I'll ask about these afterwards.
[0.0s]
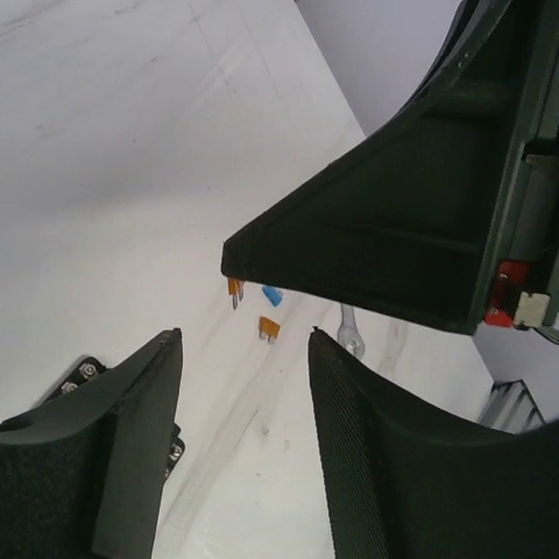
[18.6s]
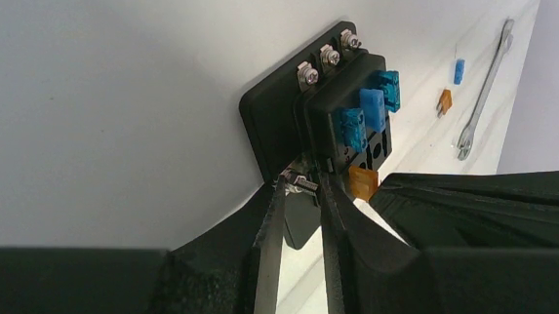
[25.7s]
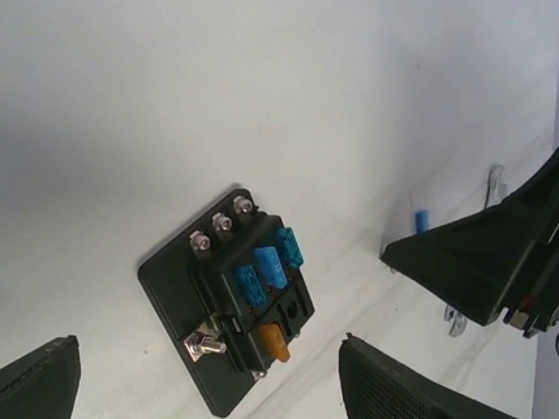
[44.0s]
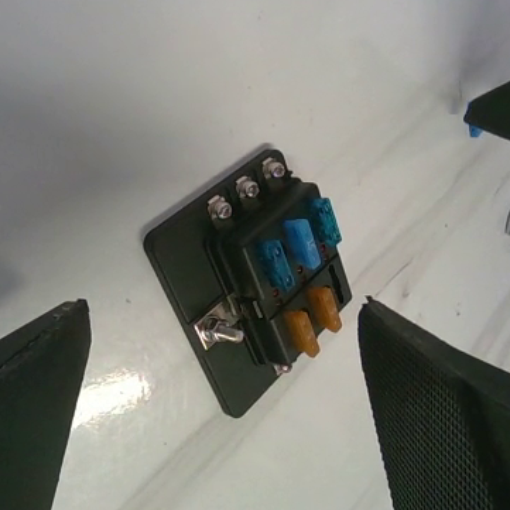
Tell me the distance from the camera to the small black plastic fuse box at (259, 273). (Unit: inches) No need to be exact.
roughly 7 inches

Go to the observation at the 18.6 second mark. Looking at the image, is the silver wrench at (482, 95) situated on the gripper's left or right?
right

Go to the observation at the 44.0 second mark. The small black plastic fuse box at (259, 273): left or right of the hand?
right

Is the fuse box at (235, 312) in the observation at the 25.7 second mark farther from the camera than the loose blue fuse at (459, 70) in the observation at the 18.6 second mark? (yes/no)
no

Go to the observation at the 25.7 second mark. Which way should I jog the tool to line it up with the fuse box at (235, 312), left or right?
right

